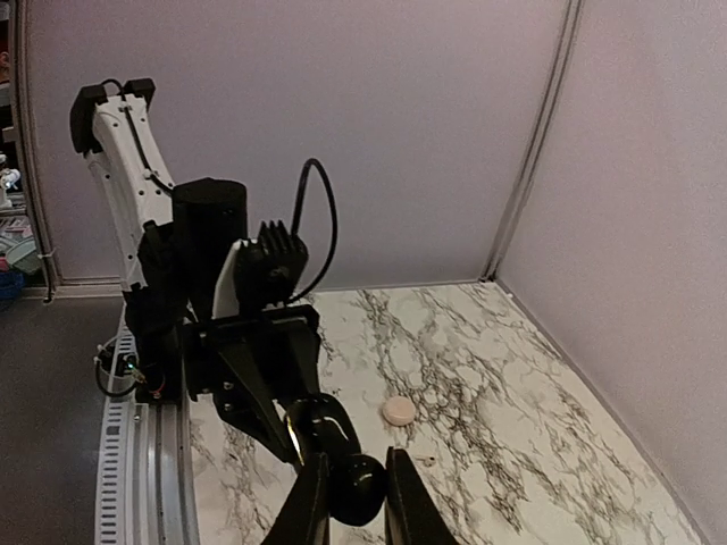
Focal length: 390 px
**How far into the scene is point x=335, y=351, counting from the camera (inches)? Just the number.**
25.4

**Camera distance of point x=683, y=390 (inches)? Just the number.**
18.9

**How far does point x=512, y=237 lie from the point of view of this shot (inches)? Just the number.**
36.1

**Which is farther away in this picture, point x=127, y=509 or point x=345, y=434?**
point x=127, y=509

